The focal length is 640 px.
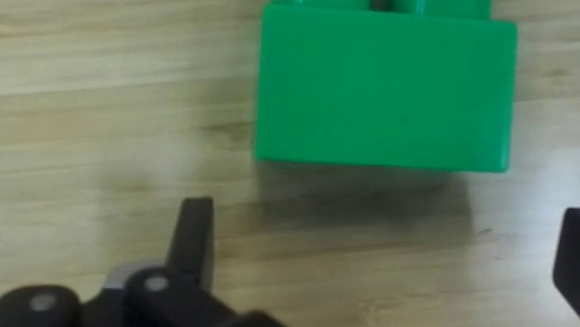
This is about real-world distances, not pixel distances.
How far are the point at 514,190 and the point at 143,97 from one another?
0.113m

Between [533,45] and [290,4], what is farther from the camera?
[533,45]

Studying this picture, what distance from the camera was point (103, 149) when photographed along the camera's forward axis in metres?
0.182

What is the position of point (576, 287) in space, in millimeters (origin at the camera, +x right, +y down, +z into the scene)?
(68, 29, 154)

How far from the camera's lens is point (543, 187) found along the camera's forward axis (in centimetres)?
19.4

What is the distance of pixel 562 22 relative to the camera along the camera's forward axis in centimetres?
19.0

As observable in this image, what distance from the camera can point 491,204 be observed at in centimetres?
19.3

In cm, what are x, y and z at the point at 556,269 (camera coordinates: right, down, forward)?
(6.8, 2.7, 16.4)

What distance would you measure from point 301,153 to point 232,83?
4.0cm

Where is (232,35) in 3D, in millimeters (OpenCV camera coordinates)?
(-17, -37, 182)

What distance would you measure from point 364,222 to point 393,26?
0.062 meters

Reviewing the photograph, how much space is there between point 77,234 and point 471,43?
0.120m

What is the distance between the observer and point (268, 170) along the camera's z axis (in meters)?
0.187

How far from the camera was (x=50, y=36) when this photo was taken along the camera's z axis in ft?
0.586

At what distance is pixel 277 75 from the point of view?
0.504ft

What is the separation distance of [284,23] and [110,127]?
63mm

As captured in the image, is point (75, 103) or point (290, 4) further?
point (75, 103)

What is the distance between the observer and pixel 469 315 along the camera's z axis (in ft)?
0.642

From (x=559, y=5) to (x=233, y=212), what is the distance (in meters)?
0.114

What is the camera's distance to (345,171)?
18.9 cm

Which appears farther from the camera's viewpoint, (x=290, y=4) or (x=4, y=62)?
(x=4, y=62)
